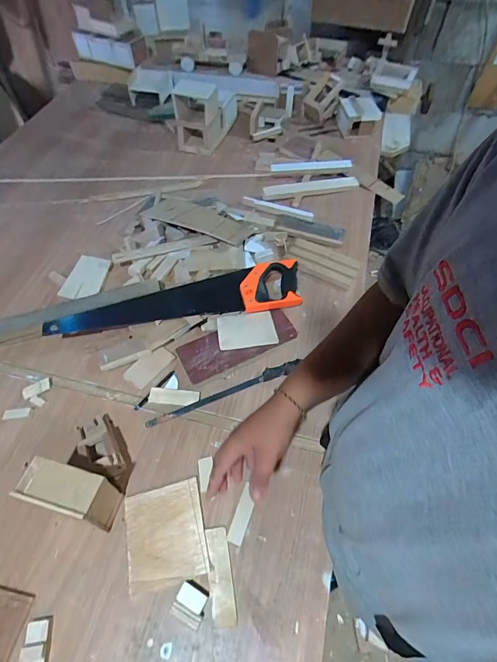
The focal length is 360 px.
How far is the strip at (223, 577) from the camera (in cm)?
52.7
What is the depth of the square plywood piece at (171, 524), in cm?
55.7
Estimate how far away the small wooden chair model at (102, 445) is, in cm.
61.2
